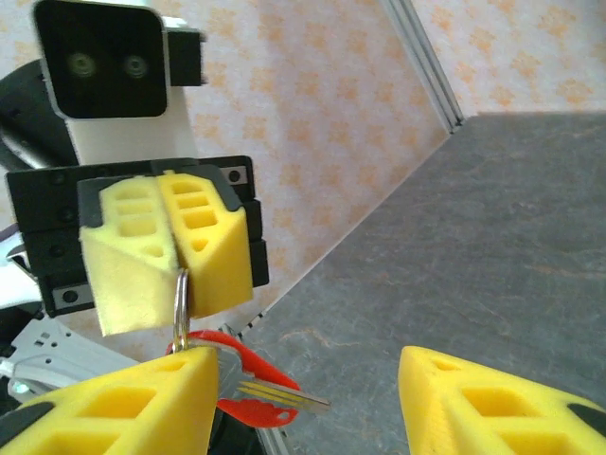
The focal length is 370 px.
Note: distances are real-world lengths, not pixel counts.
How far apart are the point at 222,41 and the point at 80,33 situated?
2.013 ft

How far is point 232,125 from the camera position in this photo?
72.3 cm

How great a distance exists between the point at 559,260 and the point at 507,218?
0.368ft

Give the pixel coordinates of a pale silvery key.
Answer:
[281, 397]

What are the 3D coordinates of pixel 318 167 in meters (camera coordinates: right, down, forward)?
(0.026, -0.125, 0.815)

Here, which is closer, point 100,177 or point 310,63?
point 100,177

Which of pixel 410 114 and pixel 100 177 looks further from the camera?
pixel 410 114

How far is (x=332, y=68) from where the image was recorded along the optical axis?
769 millimetres

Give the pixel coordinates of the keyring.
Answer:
(248, 365)

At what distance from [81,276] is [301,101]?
0.67 m

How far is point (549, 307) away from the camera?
0.42 meters

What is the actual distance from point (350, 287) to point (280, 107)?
384mm

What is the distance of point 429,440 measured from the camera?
0.239 feet

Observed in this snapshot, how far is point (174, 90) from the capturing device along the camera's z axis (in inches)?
6.28

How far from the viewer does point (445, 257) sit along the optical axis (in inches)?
22.74

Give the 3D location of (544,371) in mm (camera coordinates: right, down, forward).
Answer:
(247, 152, 381)

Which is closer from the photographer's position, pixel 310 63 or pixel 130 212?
pixel 130 212

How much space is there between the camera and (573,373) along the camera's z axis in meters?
0.36

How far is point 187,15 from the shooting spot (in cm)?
64.4
